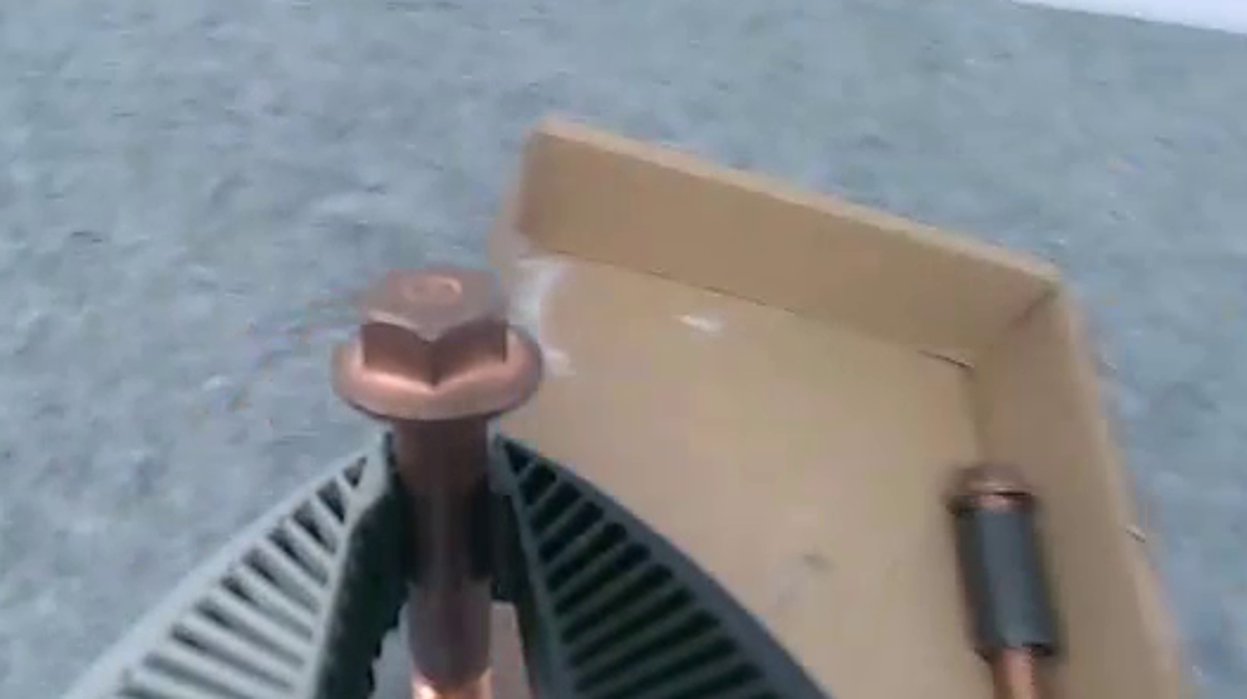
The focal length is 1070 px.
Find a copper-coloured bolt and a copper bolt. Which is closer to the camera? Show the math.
Copper-coloured bolt: at (1015, 633), depth: about 25.4 cm
Copper bolt: at (435, 366), depth: about 10.2 cm
Depths: 10.2 < 25.4
Answer: copper bolt
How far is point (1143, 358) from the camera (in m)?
0.346
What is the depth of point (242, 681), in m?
0.090
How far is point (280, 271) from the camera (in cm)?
27.3
